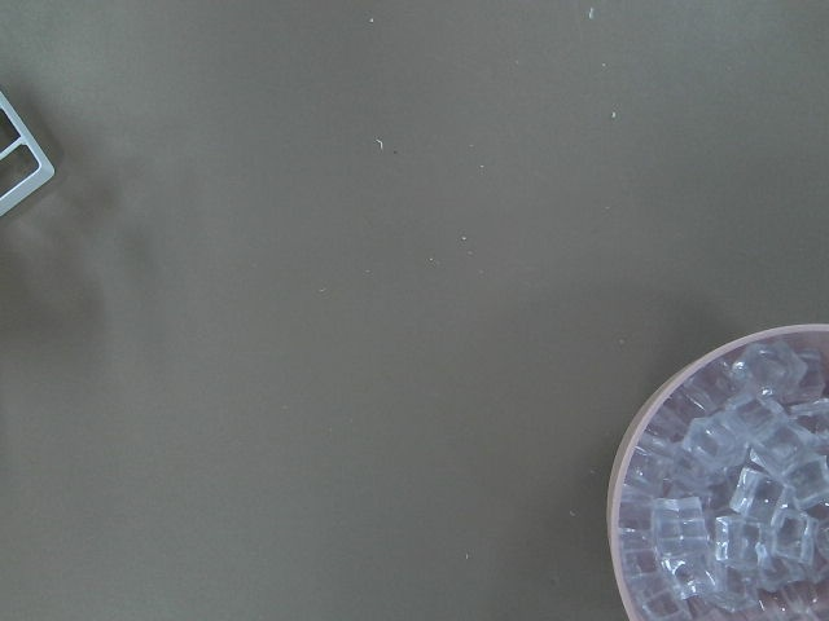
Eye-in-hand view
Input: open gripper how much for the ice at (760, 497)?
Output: 2.5 cm
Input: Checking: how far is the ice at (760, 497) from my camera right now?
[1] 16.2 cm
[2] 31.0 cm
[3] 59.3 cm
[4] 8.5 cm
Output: 2
